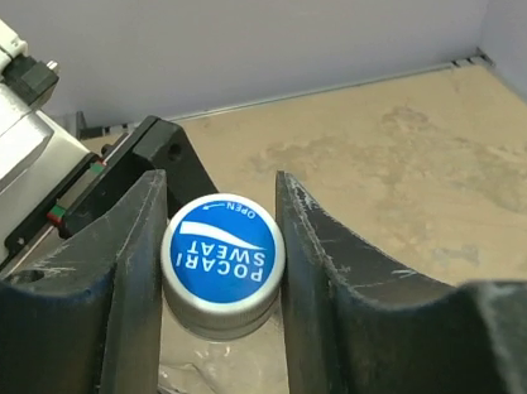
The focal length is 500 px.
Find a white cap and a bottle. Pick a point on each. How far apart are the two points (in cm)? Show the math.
White cap: pixel (223, 255), depth ≈ 11.8 cm
Bottle: pixel (242, 235), depth ≈ 12.1 cm
Difference across the image ≈ 0.6 cm
Depth difference = 12.1 - 11.8 = 0.3 cm
Total distance = sqrt(difference across the image^2 + depth difference^2) = sqrt(0.6^2 + 0.3^2) = 0.7 cm
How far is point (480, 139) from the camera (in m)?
0.72
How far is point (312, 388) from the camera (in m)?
0.09
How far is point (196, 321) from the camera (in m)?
0.12
